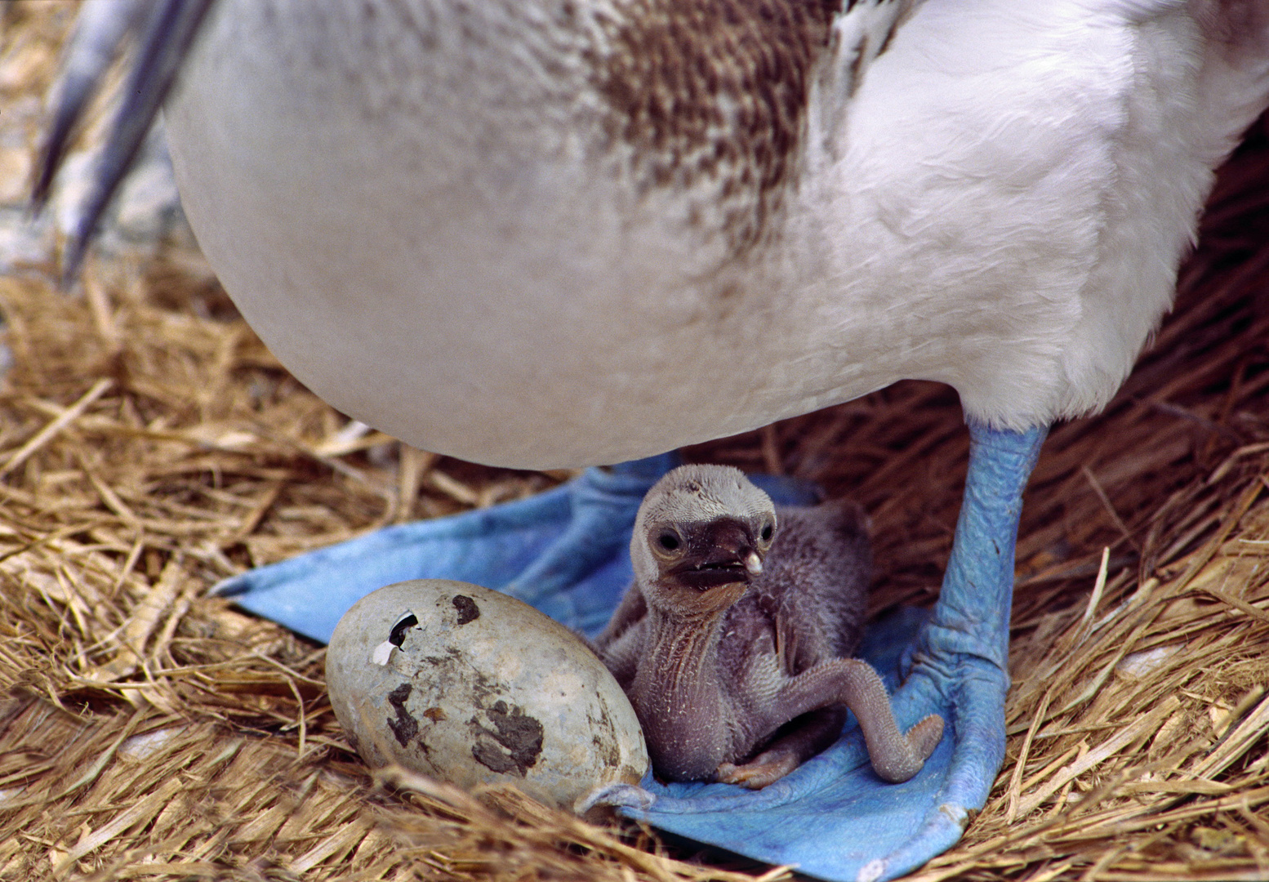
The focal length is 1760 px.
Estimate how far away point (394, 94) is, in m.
0.249
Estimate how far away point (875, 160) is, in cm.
28.9
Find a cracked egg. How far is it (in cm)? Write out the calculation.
Pixel: (478, 693)
Endpoints: (331, 637), (646, 754)
Size in pixels = √((646 − 331)² + (754 − 637)²) = 336 px
Physical size ≈ 6.0 cm
Depth = focal length × physical size / size in pixels = 1760 × 6.0 / 336 = 31.4 cm
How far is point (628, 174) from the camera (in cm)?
26.3
